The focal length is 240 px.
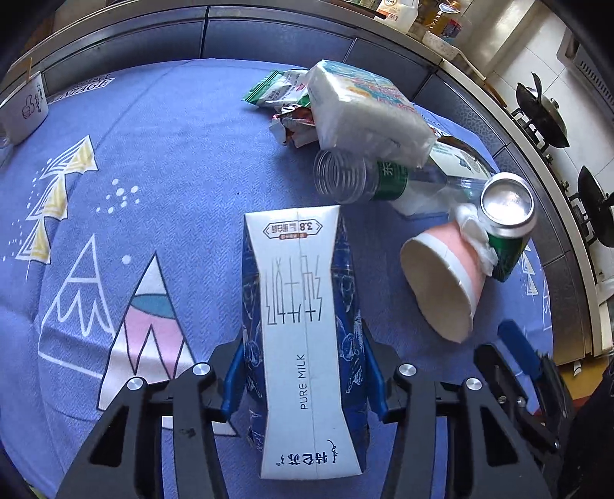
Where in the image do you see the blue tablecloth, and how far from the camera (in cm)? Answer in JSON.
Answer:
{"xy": [154, 192], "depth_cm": 13.5}

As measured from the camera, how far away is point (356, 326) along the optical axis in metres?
0.09

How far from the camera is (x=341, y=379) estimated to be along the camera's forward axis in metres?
0.08

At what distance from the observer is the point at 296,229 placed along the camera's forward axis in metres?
0.10

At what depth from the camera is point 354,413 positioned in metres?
0.08

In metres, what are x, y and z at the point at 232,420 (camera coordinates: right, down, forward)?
(-0.039, 0.086, 0.105)

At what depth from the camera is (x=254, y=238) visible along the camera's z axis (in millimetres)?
103

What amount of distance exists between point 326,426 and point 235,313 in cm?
7.7

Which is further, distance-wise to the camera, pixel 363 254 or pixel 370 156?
pixel 363 254

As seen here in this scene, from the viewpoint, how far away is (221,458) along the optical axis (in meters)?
0.09

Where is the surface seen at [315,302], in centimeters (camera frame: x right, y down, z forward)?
(0.5, 1.5, 9.3)

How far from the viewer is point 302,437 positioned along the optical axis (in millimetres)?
73

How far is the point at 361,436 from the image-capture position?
7.6 centimetres

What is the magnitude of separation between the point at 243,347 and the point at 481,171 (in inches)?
9.68

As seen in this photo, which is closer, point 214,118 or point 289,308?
point 289,308

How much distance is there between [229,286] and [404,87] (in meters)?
0.88

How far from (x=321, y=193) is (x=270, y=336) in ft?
0.38

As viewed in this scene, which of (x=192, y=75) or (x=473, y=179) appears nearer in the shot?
(x=473, y=179)
